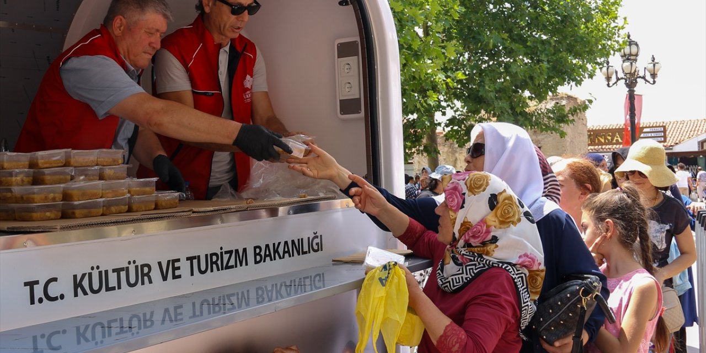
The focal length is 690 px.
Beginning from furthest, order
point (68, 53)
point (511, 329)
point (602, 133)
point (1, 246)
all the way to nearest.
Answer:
1. point (602, 133)
2. point (68, 53)
3. point (511, 329)
4. point (1, 246)

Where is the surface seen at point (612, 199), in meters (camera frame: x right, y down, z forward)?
(1.31, 0.12, 3.48)

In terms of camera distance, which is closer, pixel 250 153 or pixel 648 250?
pixel 250 153

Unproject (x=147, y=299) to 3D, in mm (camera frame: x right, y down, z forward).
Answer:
(-671, 402, 2244)

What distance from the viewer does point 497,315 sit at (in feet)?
8.02

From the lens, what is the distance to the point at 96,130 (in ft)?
10.4

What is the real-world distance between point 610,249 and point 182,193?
2164mm

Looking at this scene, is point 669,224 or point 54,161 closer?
point 54,161

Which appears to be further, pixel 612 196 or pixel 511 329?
pixel 612 196

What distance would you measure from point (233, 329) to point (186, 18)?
2.33m

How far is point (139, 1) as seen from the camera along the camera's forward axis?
3.24 meters

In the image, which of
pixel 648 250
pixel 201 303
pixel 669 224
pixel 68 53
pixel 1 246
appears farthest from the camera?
pixel 669 224

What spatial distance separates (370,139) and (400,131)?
193 mm

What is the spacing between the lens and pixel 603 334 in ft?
10.1

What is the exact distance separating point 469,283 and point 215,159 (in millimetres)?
1774

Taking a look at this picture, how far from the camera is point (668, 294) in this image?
4488 millimetres

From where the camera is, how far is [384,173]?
3.53 m

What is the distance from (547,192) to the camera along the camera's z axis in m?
3.24

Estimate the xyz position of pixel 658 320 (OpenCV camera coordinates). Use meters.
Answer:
(1.77, 0.83, 3.99)

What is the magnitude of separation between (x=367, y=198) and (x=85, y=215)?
129cm

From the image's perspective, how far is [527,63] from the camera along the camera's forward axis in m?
16.8

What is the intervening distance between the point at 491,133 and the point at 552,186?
447mm

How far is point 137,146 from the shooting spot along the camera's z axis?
142 inches
